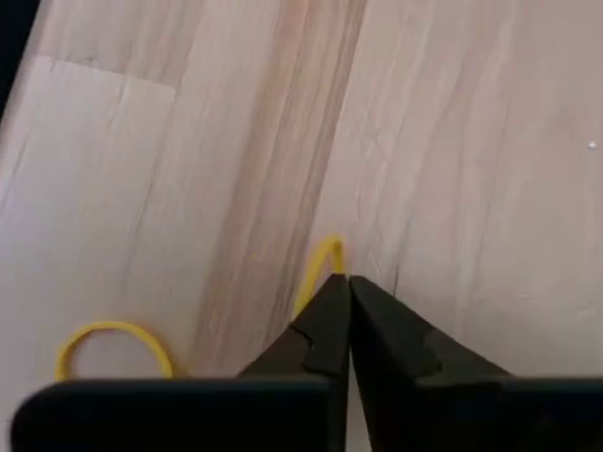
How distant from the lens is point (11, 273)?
0.108m

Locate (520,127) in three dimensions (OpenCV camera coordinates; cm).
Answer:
(6.1, -2.7, 11.1)

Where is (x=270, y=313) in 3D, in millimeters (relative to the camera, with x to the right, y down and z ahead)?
(-8, 23, 106)

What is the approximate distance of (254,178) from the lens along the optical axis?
0.110 meters

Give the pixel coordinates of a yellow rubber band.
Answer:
(324, 266)

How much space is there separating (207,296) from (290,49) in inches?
2.80

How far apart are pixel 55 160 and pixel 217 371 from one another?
7.1cm

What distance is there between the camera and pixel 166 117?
0.112m

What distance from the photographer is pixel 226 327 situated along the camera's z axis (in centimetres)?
10.6

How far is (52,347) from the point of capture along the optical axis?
0.106 metres

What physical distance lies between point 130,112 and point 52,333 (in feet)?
0.201

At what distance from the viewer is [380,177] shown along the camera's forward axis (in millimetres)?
110

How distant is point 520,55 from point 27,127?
0.453 ft

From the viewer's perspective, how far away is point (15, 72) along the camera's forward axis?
0.114 meters

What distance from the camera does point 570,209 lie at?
0.109 metres

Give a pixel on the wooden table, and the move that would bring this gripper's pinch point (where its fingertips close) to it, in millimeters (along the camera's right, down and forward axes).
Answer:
[516,150], offset (46, -39, 2)
